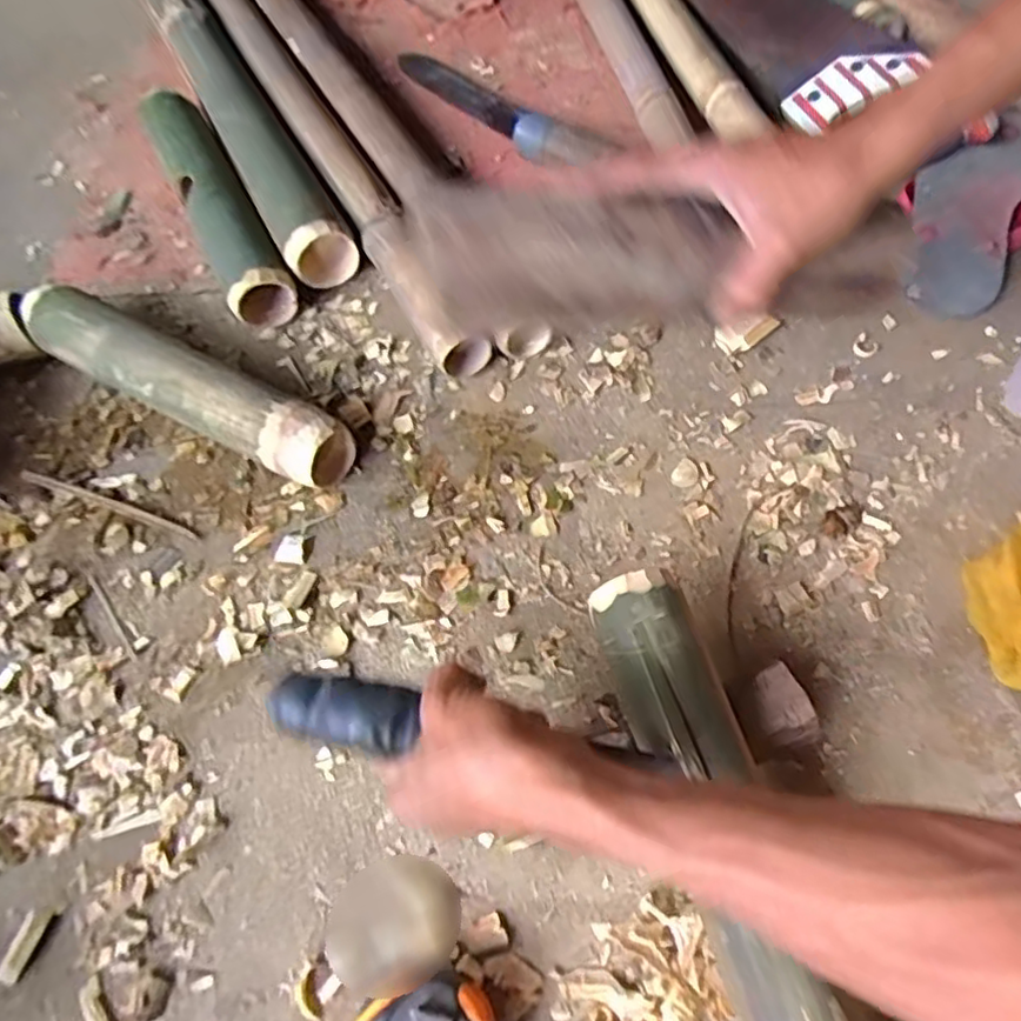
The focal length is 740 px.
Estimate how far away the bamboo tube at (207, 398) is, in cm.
53.9
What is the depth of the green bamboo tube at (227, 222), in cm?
62.8
